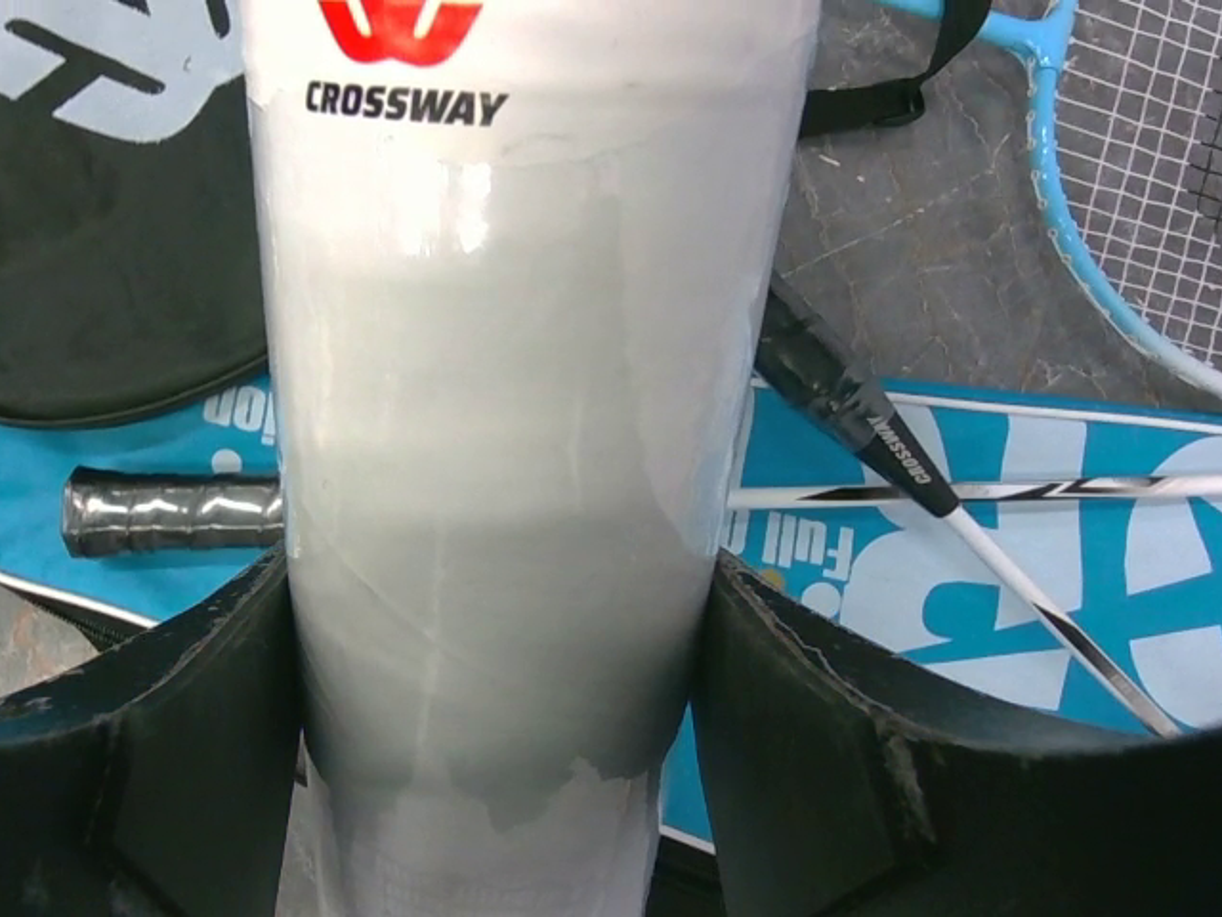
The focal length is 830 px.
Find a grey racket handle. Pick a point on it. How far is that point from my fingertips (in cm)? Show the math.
Where the fingertips would meet: pixel (500, 554), depth ≈ 15.0 cm
Grey racket handle: pixel (134, 514), depth ≈ 25.8 cm
Ahead = object depth - fingertip depth = 25.8 - 15.0 = 10.8 cm
Right of the fingertips ≈ -11.6 cm
Down from the fingertips ≈ 0.0 cm
Distance = sqrt(ahead^2 + right^2 + down^2) = sqrt(10.8^2 + (-11.6)^2 + 0.0^2) = 15.8 cm
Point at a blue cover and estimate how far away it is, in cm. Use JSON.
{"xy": [1184, 577], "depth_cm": 27.5}
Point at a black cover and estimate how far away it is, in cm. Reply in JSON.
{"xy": [16, 234], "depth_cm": 25.9}
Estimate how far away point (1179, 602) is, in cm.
27.5
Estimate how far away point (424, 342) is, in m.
0.081
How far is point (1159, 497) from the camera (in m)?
0.274
